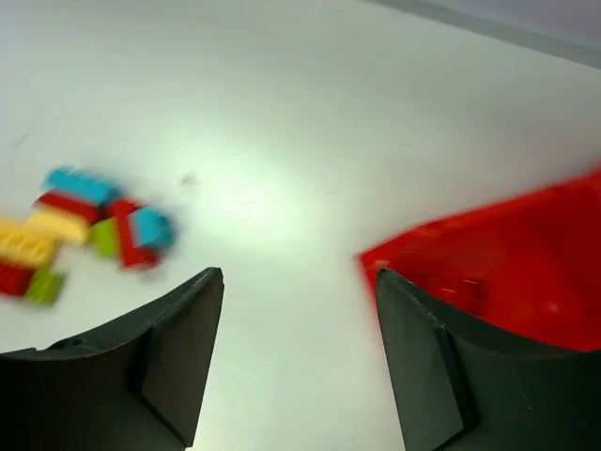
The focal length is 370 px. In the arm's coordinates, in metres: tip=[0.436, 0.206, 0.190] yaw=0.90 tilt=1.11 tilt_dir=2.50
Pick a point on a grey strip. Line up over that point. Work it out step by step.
Grey strip: at (498, 31)
Where the gripper would land: (313, 299)
Offset right in the image ≈ 0.196 m
Offset up in the image ≈ 0.272 m
Image right, in the arm's axes = (cos(yaw), sin(yaw)) = (cos(0.90), sin(0.90)) = (0.622, 0.783)
Image up, in the arm's axes = (-sin(yaw), cos(yaw)) = (-0.783, 0.622)
Move = offset right · image right + offset up · image up = 0.196 · (0.622, 0.783) + 0.272 · (-0.783, 0.622) = (-0.091, 0.323) m
Target = tip + move = (0.436, 0.206) + (-0.091, 0.323) = (0.345, 0.529) m
Distance to move = √((-0.091)² + 0.323²) = 0.336 m
Lined up already (within 0.02 m)? 0.336 ≥ 0.02, so no
